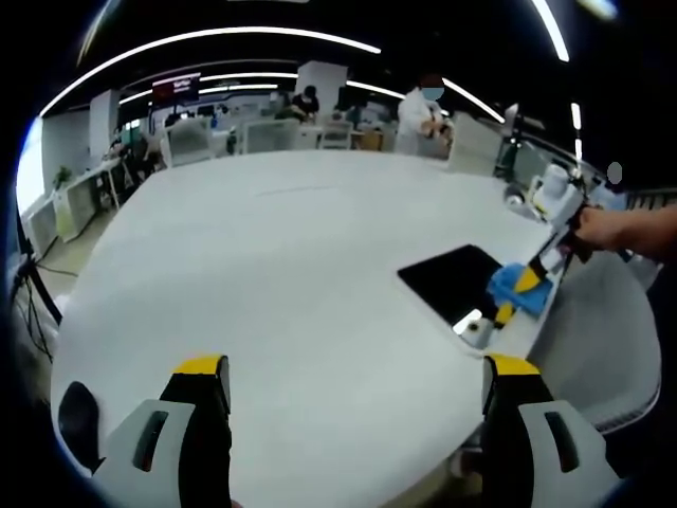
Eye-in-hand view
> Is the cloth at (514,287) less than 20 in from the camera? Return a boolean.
True
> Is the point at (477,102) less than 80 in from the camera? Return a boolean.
False
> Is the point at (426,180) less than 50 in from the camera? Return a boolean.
True
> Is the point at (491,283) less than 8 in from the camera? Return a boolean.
False
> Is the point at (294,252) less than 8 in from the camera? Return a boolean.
False
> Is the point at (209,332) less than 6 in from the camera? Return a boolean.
False
